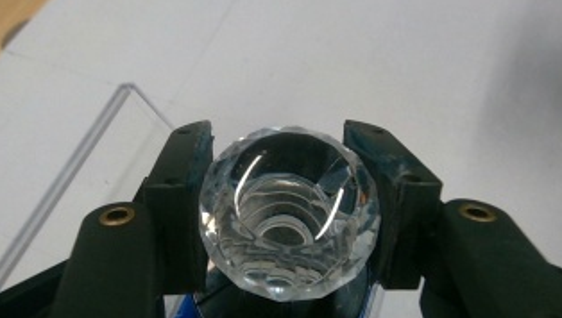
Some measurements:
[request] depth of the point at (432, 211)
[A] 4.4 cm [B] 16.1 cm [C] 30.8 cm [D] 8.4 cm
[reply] D
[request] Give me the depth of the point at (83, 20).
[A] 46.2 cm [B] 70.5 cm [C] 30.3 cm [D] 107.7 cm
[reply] C
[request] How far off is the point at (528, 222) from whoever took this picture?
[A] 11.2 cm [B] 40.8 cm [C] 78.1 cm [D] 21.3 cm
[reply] D
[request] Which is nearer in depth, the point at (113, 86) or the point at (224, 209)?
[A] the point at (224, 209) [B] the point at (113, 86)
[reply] A
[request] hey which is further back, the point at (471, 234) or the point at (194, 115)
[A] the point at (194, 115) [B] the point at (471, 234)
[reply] A
